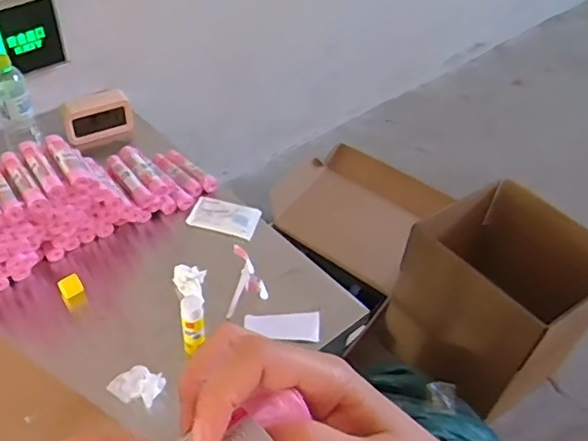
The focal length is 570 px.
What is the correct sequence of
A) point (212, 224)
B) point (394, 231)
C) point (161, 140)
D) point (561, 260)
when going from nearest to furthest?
point (212, 224)
point (161, 140)
point (561, 260)
point (394, 231)

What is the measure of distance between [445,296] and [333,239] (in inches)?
18.52

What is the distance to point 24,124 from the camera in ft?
3.313

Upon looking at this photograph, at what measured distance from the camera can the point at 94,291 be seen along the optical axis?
3.298 feet

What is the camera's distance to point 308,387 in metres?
0.244

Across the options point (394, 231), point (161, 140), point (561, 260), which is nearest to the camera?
point (161, 140)

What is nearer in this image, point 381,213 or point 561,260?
point 561,260

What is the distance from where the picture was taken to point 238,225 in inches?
40.01

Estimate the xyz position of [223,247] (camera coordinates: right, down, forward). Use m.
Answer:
(-0.124, 0.046, 0.974)

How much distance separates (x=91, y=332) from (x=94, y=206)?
0.260m

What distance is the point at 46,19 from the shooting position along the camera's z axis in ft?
3.585

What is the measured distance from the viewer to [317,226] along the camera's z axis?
164.1 centimetres

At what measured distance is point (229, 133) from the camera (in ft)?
6.830

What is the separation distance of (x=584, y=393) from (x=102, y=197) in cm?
124.2

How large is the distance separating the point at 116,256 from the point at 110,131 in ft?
1.064

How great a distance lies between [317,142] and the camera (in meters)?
2.096

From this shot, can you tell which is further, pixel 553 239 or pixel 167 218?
pixel 553 239

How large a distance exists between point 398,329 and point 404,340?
0.029 metres

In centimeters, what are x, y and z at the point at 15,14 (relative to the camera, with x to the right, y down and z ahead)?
(-54.2, -40.2, 104.7)

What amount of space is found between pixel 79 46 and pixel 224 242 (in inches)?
45.29

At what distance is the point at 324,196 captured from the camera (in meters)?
1.687

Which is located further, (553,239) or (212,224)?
(553,239)

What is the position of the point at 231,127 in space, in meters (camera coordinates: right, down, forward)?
(-0.231, -0.342, 2.069)
